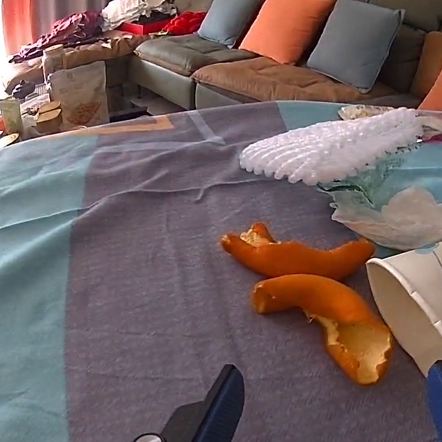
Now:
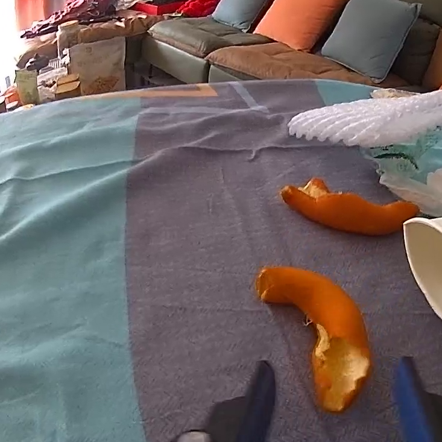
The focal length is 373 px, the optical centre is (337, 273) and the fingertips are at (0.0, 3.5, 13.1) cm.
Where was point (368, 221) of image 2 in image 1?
[314, 268]
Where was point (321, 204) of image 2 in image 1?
[261, 254]
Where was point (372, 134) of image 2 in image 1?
[309, 171]
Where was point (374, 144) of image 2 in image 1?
[315, 181]
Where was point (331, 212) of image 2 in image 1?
[272, 262]
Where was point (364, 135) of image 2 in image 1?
[302, 172]
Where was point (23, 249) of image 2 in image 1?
out of view
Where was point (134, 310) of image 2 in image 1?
[70, 378]
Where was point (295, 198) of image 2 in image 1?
[235, 248]
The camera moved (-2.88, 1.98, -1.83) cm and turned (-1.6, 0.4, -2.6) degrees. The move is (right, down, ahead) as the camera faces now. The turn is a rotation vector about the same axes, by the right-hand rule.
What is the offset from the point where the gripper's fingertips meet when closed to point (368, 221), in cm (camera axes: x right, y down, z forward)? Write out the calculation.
In image 1: (314, 268)
Lens distortion: small
Without the rotation = (314, 268) rotated by (1.6, -0.4, 2.6) degrees = (312, 256)
Parallax in x = 312 - 368 = -56 px
Pixels from centre = 312 - 337 = -25 px
Depth = (focal length * move right - pixels from centre * move ahead) / parallax = (373 * (-2.88) - (-25) * (-1.83)) / (-56) = (-1074.24 - 45.75) / (-56) = -1119.99 / (-56) = 20.0 cm
Right of the camera = (x - centre x) * depth / focal length = (368 - 337) * 20.0 / 373 = 1.7 cm
Down from the camera = (y - centre y) * depth / focal length = (221 - 273) * 20.0 / 373 = -2.8 cm
Offset = (right, down, depth) - fingertips = (1.7, -2.8, 20.0) - (0.0, 3.5, 13.1) = (1.7, -6.3, 6.9) cm
Is that point where the fingertips would close? no
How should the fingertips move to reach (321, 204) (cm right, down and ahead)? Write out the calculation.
In image 1: (261, 254)
Lens distortion: small
Without the rotation = (261, 254) rotated by (1.6, -0.4, 2.6) degrees = (259, 240)
Parallax in x = 259 - 321 = -62 px
Pixels from centre = 259 - 337 = -78 px
Depth = (focal length * move right - pixels from centre * move ahead) / parallax = (373 * (-2.88) - (-78) * (-1.83)) / (-62) = (-1074.24 - 142.74) / (-62) = -1216.98 / (-62) = 19.6 cm
Right of the camera = (x - centre x) * depth / focal length = (321 - 337) * 19.6 / 373 = -0.8 cm
Down from the camera = (y - centre y) * depth / focal length = (204 - 273) * 19.6 / 373 = -3.6 cm
Offset = (right, down, depth) - fingertips = (-0.8, -3.6, 19.6) - (0.0, 3.5, 13.1) = (-0.8, -7.1, 6.5) cm
Is that point where the fingertips would close? no
